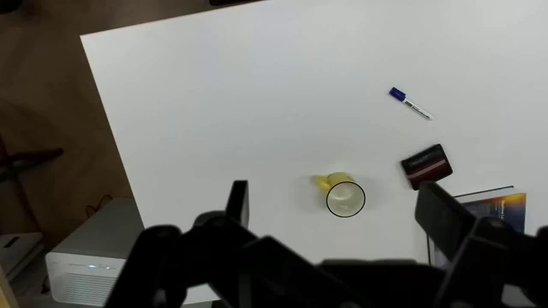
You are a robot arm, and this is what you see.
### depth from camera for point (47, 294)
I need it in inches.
Around 60.5 in.

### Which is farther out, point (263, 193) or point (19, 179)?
The farther one is point (19, 179).

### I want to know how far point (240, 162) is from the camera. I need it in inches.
I'd say 32.7 in.

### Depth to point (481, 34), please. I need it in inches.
That's 28.8 in.

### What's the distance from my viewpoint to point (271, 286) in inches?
I'd say 3.3 in.

